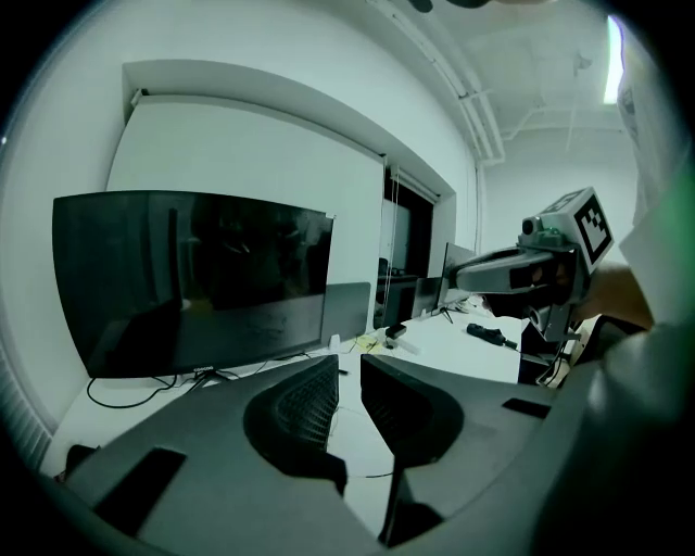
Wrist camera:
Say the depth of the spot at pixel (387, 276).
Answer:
roughly 123.3 cm
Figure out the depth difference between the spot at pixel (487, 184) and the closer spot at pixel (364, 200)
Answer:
roughly 113.4 cm
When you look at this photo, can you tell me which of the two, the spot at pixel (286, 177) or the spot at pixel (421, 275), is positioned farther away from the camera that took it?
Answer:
the spot at pixel (421, 275)
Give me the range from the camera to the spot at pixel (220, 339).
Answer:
roughly 28.0 cm
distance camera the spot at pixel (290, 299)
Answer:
roughly 37.0 cm
